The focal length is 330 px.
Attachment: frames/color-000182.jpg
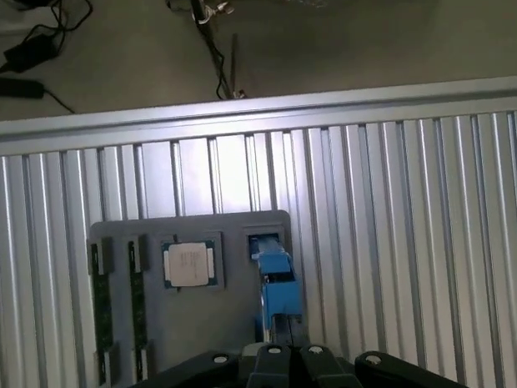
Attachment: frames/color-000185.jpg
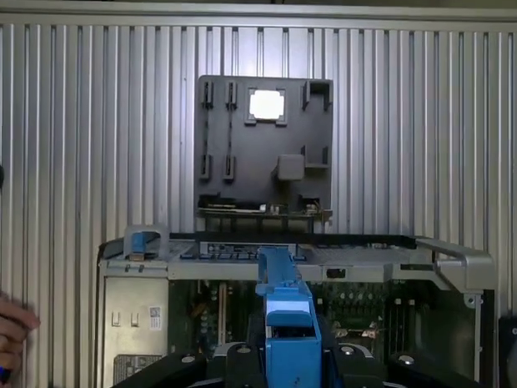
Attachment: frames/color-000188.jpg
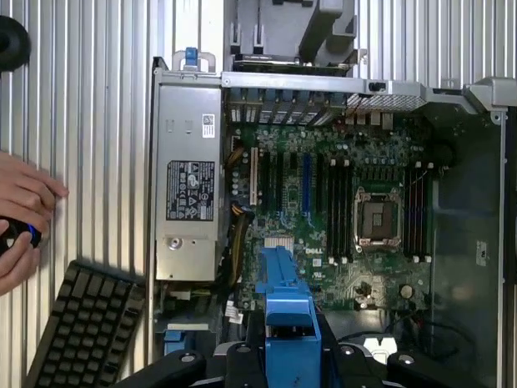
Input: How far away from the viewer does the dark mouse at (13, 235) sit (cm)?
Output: 47.1 cm
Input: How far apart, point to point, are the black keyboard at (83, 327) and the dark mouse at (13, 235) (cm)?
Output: 16.7 cm
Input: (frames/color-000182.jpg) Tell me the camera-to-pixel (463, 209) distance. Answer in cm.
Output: 34.4 cm
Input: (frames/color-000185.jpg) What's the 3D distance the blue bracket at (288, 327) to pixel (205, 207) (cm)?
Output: 32.6 cm
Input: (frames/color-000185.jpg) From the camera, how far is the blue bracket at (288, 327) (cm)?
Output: 11.2 cm
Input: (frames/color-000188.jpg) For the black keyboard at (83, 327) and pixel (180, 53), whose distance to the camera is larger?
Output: the black keyboard at (83, 327)
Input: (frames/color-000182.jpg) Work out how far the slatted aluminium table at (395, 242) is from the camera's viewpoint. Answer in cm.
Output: 34.1 cm
